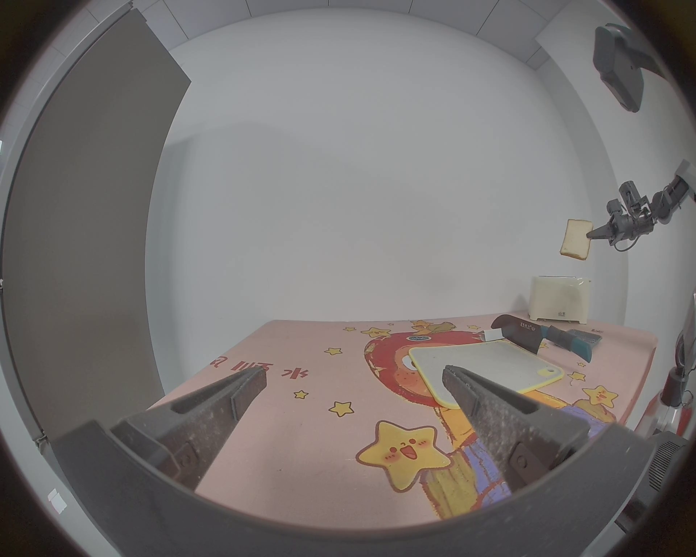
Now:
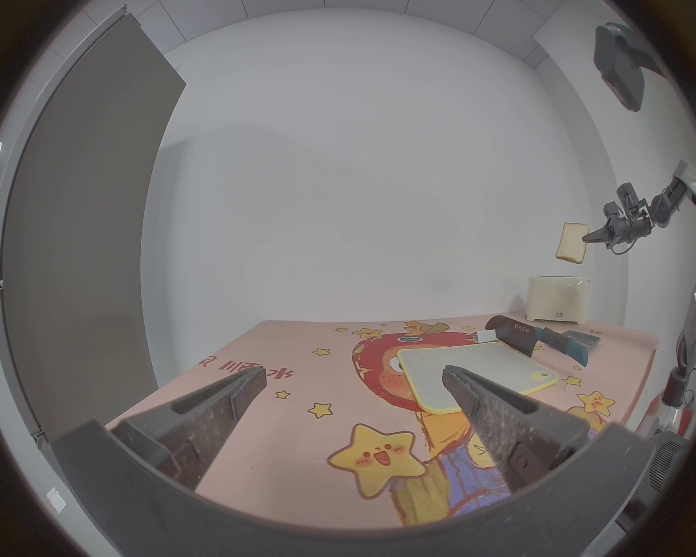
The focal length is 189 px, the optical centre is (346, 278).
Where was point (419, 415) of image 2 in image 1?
[437, 410]
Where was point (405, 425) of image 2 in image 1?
[426, 420]
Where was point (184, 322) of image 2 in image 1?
[188, 323]
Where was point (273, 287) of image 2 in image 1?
[280, 287]
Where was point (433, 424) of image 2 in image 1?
[452, 418]
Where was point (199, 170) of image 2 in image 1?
[204, 169]
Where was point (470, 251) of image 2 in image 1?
[474, 252]
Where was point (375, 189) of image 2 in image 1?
[381, 190]
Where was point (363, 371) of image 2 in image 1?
[378, 369]
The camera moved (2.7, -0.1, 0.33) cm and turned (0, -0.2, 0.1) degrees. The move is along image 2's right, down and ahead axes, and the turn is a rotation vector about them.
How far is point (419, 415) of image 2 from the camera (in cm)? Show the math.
In image 1: (437, 410)
Lens distortion: too large to triangulate
Depth by eye ≈ 18.9 cm
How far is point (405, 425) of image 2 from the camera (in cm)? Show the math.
In image 1: (426, 420)
Lens distortion: too large to triangulate
Depth by eye ≈ 17.5 cm
